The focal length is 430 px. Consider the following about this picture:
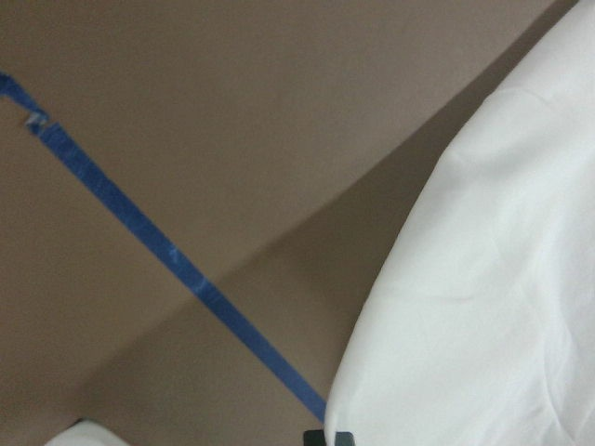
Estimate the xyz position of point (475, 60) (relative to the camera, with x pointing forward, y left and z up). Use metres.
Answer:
(0.242, -0.099, 0.092)

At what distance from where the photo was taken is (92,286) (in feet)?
0.648

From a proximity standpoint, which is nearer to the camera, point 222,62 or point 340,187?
point 222,62

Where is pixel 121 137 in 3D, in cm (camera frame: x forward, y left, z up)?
(19.2, 7.8, 3.9)

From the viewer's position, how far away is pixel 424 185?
9.49 inches

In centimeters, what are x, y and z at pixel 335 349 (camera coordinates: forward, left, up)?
(23.9, -2.1, -6.9)

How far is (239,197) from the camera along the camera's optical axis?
0.211 m

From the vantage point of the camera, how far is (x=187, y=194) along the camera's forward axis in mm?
203

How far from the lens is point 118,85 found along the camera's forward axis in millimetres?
188

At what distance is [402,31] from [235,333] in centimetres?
17.9

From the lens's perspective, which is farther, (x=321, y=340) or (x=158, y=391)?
(x=321, y=340)

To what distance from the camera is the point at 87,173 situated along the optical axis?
190 millimetres

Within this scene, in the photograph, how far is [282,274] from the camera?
0.734 feet

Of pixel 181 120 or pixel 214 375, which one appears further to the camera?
pixel 214 375

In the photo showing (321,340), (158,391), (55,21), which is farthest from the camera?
(321,340)

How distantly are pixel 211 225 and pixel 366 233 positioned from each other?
3.29 inches

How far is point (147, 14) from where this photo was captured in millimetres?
187

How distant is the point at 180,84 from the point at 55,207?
0.077 meters

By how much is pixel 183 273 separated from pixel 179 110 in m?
0.077

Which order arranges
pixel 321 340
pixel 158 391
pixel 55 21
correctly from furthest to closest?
pixel 321 340
pixel 158 391
pixel 55 21

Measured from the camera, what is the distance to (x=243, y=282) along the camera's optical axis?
21.8cm

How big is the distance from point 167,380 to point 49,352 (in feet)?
0.181

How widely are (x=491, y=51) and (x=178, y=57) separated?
6.76 inches
